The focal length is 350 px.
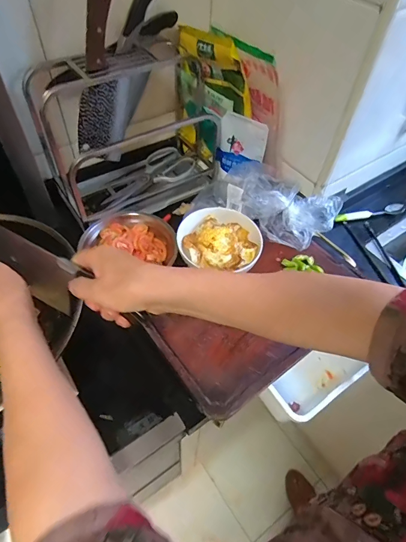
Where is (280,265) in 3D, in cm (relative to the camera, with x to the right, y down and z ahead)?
(15.2, -1.0, 68.7)

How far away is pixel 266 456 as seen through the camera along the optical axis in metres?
1.221

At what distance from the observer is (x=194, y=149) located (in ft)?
2.798

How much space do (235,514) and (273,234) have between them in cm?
92.3

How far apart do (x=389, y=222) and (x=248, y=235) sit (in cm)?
38.6

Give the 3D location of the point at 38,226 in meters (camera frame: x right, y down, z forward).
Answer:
(-0.261, -0.071, 0.557)

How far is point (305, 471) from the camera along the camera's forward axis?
3.920ft

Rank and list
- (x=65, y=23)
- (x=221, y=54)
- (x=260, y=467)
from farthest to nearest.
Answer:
(x=260, y=467), (x=221, y=54), (x=65, y=23)

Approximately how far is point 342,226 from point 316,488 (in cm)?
89.8

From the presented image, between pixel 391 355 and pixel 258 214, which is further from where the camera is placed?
pixel 258 214

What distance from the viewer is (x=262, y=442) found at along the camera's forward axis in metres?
1.246

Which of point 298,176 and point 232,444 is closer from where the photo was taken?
point 298,176

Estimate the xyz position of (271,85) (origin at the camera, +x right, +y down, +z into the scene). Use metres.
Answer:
(0.119, -0.321, 0.609)

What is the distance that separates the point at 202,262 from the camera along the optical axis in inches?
25.00

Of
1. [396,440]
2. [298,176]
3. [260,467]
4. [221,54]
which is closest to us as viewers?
[396,440]

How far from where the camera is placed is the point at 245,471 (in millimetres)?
1188

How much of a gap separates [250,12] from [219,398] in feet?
2.411

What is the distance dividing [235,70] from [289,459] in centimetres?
119.1

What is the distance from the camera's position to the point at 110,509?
248 mm

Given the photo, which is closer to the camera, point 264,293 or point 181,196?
point 264,293

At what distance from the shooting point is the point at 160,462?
0.799 meters

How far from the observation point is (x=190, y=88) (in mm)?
775

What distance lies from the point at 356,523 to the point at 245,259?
1.387 feet
